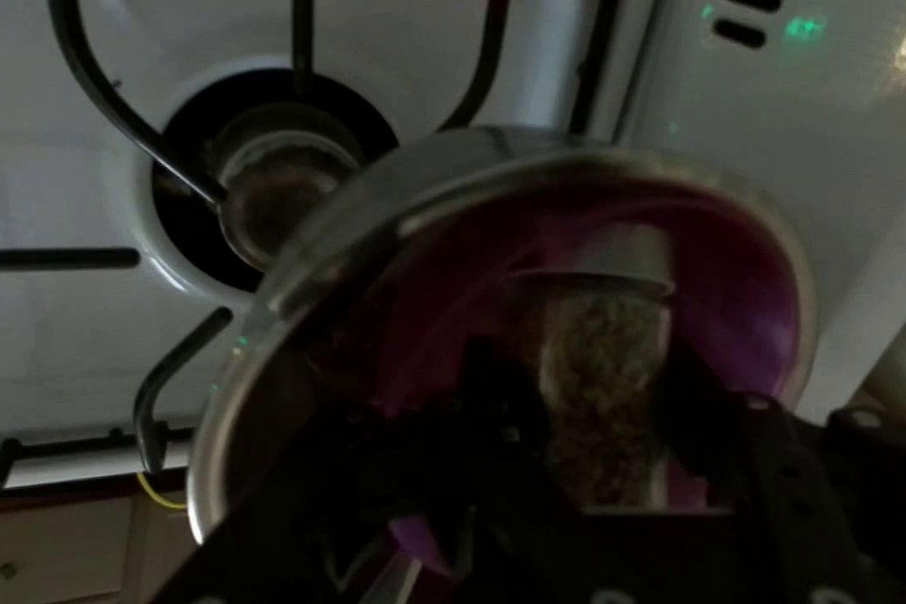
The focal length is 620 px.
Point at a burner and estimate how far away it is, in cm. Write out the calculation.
Pixel: (282, 141)
Edge pixels: (173, 244), (333, 80)
Size in pixels = sqrt((333 - 173)^2 + (244 - 80)^2) = 229 px
Physical size: about 9.4 cm
Depth = focal length * physical size / size in pixels = 620 * 9.4 / 229 = 25.4 cm
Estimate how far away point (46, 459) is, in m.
0.269
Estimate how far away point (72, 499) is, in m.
1.434
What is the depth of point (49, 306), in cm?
25.0
